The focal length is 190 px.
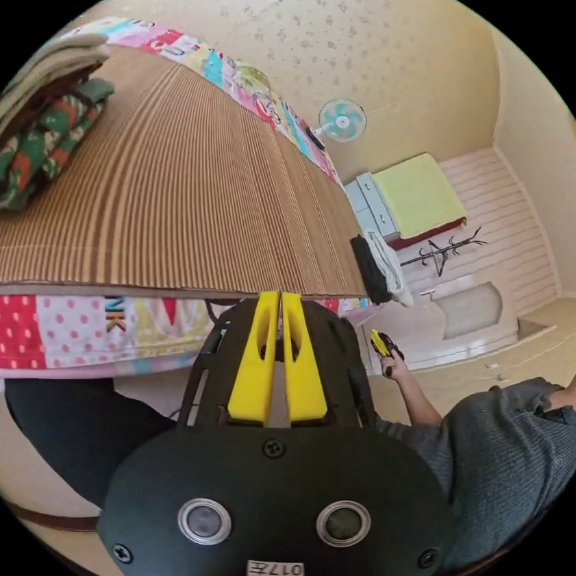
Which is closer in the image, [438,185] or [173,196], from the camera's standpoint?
[173,196]

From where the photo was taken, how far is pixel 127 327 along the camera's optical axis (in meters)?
0.217

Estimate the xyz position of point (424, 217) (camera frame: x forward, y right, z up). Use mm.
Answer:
(1949, 1672, 884)

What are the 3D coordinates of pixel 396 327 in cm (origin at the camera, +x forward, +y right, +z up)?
(247.5, 156.2, -53.9)

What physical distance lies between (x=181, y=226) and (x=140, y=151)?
0.203 m

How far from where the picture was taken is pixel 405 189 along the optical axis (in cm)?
206.8

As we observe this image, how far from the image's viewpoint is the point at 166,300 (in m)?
0.267

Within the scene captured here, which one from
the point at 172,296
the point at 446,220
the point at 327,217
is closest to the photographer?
the point at 172,296

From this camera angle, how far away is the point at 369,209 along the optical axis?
2.265 meters

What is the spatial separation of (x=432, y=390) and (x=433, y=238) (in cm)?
192.6

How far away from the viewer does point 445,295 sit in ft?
6.795

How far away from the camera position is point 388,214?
210.8cm

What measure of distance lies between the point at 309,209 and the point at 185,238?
59.6 cm

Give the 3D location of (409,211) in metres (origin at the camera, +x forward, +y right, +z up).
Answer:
(2.039, 1.521, 0.973)

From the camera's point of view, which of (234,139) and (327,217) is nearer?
(234,139)

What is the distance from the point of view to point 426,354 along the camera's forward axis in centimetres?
218.0

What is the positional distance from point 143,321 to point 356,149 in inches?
102.57

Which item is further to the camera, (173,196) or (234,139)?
(234,139)

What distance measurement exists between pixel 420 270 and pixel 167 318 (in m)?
2.830

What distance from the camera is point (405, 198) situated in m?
2.063

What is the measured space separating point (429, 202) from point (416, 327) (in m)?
1.663

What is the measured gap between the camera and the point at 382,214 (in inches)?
84.82

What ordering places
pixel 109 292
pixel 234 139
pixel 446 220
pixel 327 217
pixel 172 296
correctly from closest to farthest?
pixel 109 292
pixel 172 296
pixel 234 139
pixel 327 217
pixel 446 220
